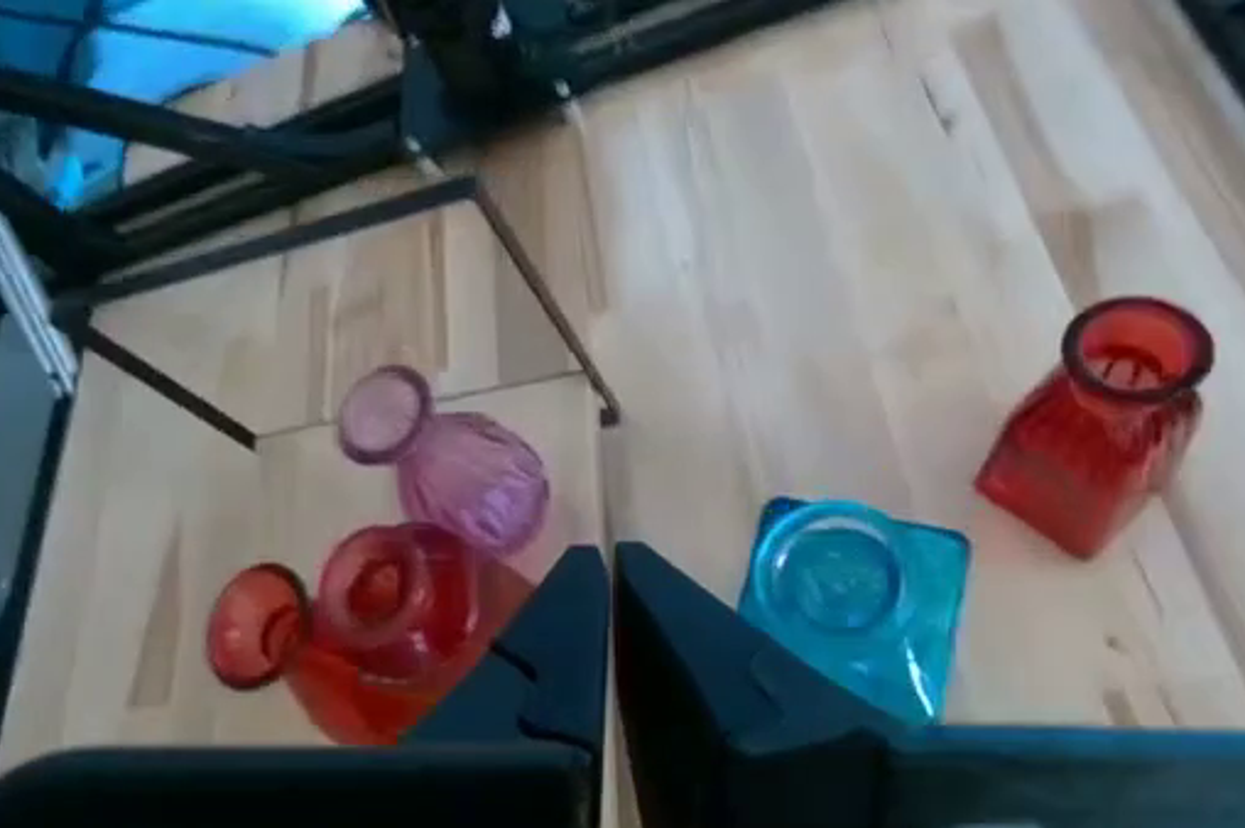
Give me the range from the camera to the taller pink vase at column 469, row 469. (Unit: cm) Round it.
About 30 centimetres
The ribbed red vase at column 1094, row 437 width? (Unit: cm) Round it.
About 5 centimetres
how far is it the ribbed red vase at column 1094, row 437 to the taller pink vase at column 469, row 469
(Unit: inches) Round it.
About 8 inches
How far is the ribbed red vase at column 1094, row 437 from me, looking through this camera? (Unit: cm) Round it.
About 26 centimetres
